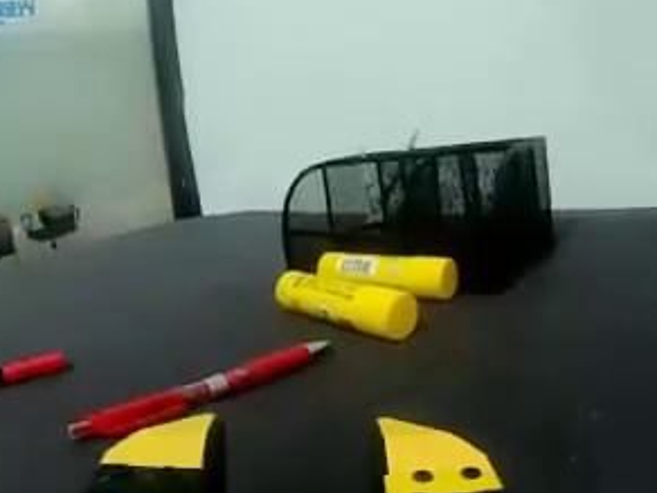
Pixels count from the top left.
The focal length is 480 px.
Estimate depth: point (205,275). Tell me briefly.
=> Point (205,275) sits 48.6 centimeters from the camera.
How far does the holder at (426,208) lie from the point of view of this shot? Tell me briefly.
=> The holder at (426,208) lies at roughly 43.2 centimeters from the camera.
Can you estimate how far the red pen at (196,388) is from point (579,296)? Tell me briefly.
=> Going straight from point (579,296) to the red pen at (196,388) covers 24.0 centimeters.
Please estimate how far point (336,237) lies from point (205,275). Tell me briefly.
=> The vector from point (336,237) to point (205,275) has a length of 15.3 centimeters.
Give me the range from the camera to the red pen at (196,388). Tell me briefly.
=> From the viewpoint of this photo, the red pen at (196,388) is 22.3 centimeters away.
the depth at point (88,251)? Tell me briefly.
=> Point (88,251) is at a depth of 73.4 centimeters.
